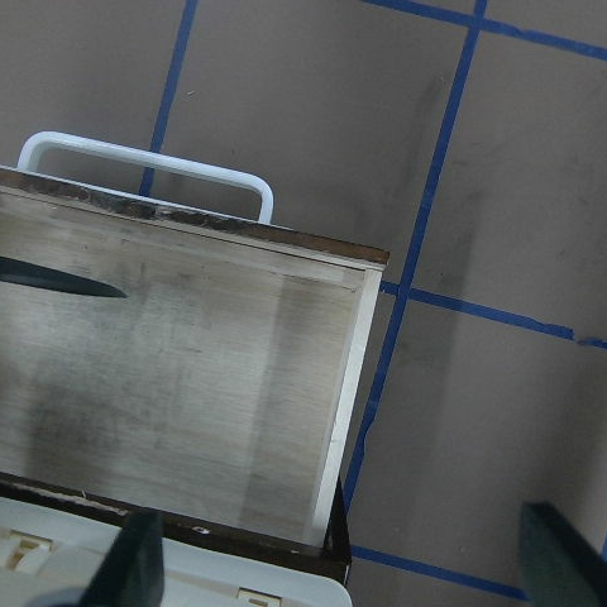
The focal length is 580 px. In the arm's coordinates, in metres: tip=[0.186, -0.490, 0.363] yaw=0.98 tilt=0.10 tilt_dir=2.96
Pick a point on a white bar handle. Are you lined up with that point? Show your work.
White bar handle: at (47, 139)
Spot straight below the gripper: (327, 386)
Error right in the picture ≈ -0.180 m
Error up in the picture ≈ 0.170 m
Picture right, in the arm's axes = (cos(yaw), sin(yaw)) = (cos(0.98), sin(0.98)) = (0.557, 0.830)
Picture up, in the arm's axes = (-sin(yaw), cos(yaw)) = (-0.830, 0.557)
Move = error right · picture right + error up · picture up = -0.180 · (0.557, 0.830) + 0.170 · (-0.830, 0.557) = (-0.241, -0.055) m
New position = tip + move = (0.186, -0.490) + (-0.241, -0.055) = (-0.055, -0.545) m
Distance to move = √((-0.241)² + (-0.055)²) = 0.247 m
Lined up (within 0.02 m)? 0.247 ≥ 0.02, so no
